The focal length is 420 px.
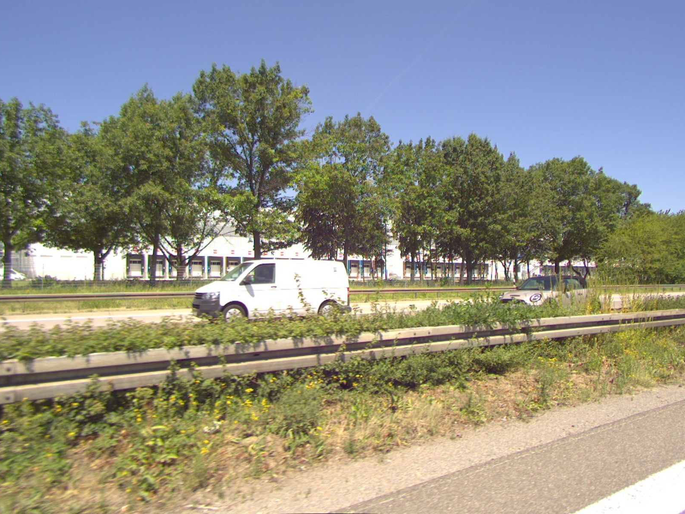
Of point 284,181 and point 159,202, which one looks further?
point 284,181

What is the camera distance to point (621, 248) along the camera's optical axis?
183 feet

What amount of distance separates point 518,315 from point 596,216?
67.0 m

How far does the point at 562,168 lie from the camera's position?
205 feet

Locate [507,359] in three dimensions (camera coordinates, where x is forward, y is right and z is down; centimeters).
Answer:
(577, 224, 133)

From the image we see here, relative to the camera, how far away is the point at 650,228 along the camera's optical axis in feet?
188

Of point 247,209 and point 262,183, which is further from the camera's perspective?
point 262,183

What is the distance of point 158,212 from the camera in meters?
30.5

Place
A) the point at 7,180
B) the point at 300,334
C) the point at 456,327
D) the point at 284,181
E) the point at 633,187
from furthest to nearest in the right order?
1. the point at 633,187
2. the point at 284,181
3. the point at 7,180
4. the point at 456,327
5. the point at 300,334

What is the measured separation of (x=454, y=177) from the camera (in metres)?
48.9

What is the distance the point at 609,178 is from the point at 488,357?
73.7m

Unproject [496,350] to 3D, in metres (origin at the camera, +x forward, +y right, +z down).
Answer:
(5.46, 1.98, 1.16)

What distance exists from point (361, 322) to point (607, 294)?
5628 millimetres

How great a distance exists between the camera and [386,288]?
1436 centimetres

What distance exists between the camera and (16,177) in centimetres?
2880

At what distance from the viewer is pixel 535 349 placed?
6209 mm

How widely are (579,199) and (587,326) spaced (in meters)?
61.7

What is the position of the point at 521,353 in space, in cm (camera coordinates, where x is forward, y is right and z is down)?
(594, 250, 130)

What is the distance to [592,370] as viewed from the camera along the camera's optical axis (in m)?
5.59

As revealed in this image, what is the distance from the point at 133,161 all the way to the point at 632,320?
34670mm

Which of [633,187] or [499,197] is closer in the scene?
[499,197]

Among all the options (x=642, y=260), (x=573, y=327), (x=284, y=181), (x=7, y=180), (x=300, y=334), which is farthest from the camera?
(x=642, y=260)

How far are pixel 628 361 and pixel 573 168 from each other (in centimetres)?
6511
